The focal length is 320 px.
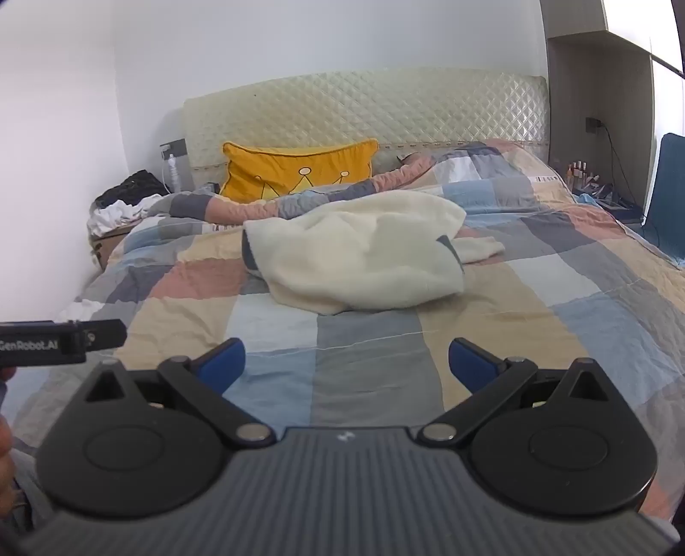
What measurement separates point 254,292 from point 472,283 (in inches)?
17.41

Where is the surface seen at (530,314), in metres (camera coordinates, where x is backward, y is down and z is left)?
(-0.479, 0.086, -0.315)

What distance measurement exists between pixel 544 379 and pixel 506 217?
926mm

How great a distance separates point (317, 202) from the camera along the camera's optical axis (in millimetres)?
1037

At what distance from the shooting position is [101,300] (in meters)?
0.669

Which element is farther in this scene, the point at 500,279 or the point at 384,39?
the point at 384,39

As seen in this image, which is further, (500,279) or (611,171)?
(611,171)

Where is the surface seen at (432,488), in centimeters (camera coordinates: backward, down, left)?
(-4.1, 3.6, -1.4)

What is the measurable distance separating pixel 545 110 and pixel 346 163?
44.75 inches

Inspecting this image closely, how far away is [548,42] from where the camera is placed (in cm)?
113.9

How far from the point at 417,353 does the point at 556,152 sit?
1641 millimetres

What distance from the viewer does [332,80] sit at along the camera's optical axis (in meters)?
1.267

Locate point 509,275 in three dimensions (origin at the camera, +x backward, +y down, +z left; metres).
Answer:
(-0.608, 0.021, -0.341)

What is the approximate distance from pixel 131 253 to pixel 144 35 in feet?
4.433

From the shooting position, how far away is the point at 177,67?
1274 millimetres

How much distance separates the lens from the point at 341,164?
4.108ft

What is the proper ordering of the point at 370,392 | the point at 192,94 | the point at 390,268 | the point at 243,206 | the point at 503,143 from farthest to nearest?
the point at 192,94 → the point at 503,143 → the point at 243,206 → the point at 390,268 → the point at 370,392

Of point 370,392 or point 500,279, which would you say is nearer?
point 370,392

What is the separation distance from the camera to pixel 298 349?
1.511ft

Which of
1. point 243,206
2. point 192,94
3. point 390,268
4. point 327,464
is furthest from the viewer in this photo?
point 192,94

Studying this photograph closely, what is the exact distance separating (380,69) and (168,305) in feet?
4.253

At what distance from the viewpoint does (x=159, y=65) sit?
125.1 centimetres

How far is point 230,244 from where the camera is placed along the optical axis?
883mm
